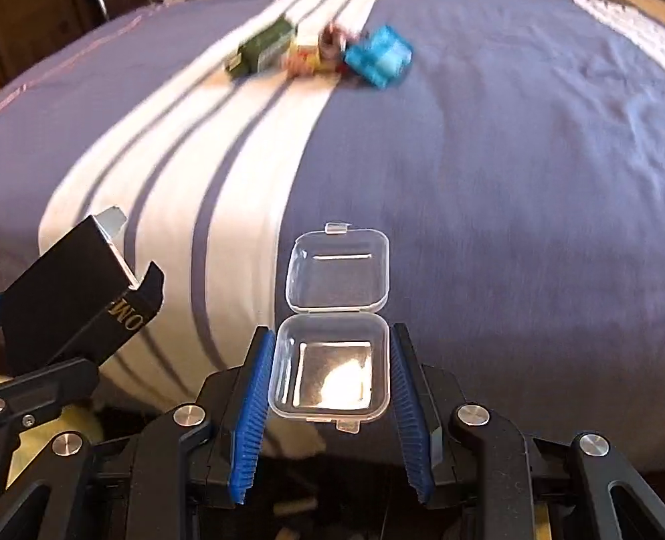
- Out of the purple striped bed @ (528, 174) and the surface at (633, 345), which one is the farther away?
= purple striped bed @ (528, 174)
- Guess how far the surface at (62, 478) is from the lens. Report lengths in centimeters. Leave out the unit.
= 5.7
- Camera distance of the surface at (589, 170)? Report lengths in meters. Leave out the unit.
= 0.216
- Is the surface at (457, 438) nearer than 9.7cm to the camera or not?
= yes
